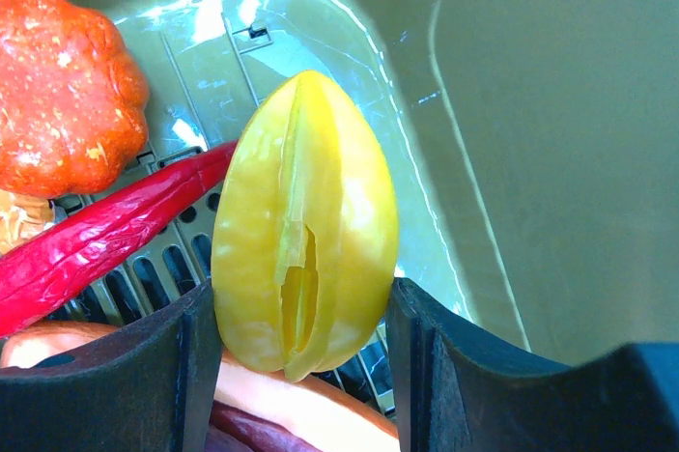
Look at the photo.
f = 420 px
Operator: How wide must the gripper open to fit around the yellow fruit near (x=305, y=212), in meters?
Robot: 0.054 meters
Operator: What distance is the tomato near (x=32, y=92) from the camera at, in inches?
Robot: 5.8 inches
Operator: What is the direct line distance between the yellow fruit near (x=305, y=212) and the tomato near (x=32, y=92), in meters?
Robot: 0.113 meters
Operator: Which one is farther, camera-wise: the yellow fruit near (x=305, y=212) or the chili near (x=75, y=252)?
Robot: The chili
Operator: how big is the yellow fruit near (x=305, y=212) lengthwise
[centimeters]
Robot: 8.9 centimeters
